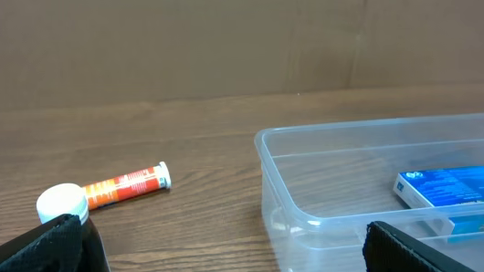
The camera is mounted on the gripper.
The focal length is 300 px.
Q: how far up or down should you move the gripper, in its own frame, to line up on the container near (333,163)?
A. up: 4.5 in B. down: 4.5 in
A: B.
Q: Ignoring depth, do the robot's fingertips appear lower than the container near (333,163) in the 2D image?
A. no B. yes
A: B.
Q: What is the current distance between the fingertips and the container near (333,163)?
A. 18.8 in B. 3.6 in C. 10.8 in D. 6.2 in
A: C.
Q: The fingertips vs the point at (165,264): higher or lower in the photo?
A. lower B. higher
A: B.
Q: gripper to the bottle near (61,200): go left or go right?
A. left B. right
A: A.
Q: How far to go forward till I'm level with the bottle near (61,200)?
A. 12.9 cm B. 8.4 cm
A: B.
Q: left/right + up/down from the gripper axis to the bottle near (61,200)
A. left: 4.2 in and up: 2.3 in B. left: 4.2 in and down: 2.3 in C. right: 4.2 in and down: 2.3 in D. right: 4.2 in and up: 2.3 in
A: B.
